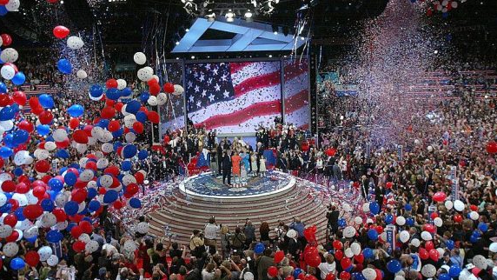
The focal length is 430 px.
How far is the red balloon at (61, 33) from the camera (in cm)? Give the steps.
Edges: (52, 32), (70, 32)
True size: about 29.7 cm
Size in pixels = 70 - 52 = 18 px
Distance = focal length * true size / size in pixels = 430 * 29.7 / 18 = 709.5 cm
